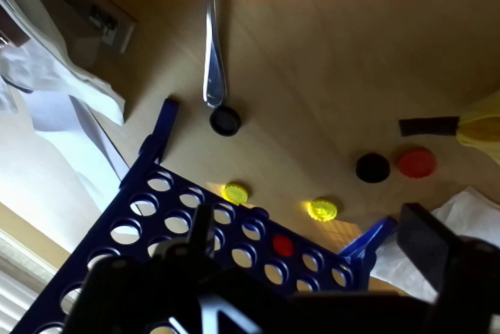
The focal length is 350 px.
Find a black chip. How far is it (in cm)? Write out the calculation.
Location: (373, 167)
Endpoints: (372, 152), (372, 183)
Apparent size = 183 − 152 = 31 px
Physical size ≈ 3.1 cm
Depth = focal length × physical size ÷ apparent size = 350 × 3.1 ÷ 31 = 35.0 cm
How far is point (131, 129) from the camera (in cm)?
40.3
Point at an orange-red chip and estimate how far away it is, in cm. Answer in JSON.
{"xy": [417, 162], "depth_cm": 31.4}
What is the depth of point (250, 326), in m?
0.079
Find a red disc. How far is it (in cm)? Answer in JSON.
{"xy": [283, 246], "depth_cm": 35.3}
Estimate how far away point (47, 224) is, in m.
0.650
